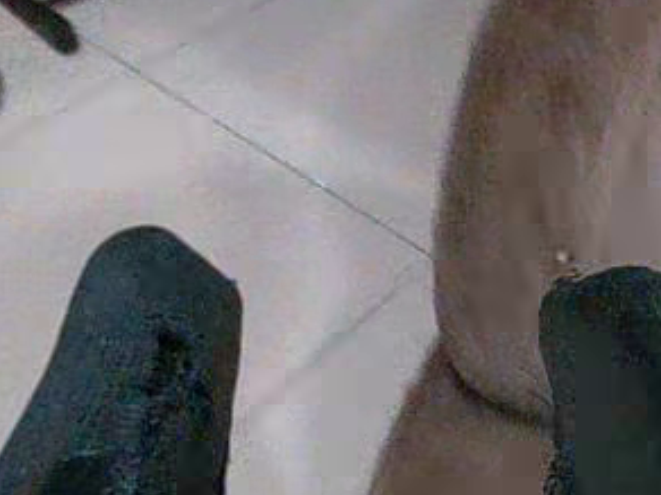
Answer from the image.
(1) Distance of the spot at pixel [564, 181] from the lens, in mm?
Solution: around 391 millimeters
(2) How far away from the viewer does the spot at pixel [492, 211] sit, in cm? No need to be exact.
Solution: around 41 centimeters
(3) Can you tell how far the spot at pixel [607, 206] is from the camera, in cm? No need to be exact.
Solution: around 39 centimeters
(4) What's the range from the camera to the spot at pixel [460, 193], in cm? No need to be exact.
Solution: around 42 centimeters
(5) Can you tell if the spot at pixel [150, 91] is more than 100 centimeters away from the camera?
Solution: yes
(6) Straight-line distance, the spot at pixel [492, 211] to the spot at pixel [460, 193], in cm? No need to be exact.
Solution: around 2 centimeters
